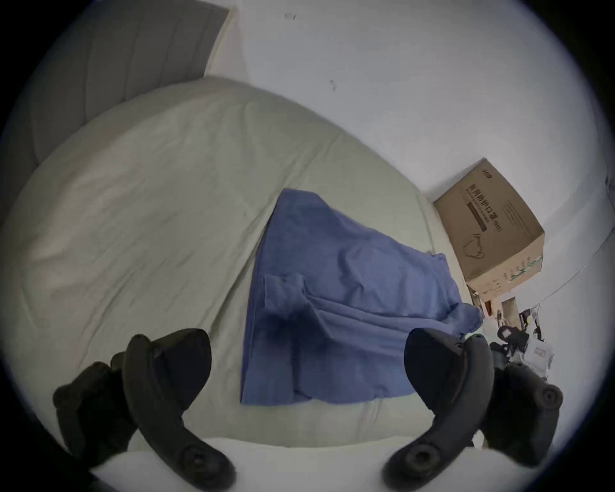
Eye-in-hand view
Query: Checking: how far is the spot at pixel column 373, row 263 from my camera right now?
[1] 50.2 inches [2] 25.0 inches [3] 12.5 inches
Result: [3] 12.5 inches
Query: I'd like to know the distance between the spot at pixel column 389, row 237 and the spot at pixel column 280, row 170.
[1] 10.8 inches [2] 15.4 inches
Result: [1] 10.8 inches
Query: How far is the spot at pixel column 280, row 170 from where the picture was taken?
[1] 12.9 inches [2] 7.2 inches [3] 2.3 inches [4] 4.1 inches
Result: [1] 12.9 inches
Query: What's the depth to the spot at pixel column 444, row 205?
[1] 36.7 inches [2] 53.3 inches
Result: [1] 36.7 inches
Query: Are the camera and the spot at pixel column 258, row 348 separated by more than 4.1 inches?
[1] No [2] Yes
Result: [2] Yes
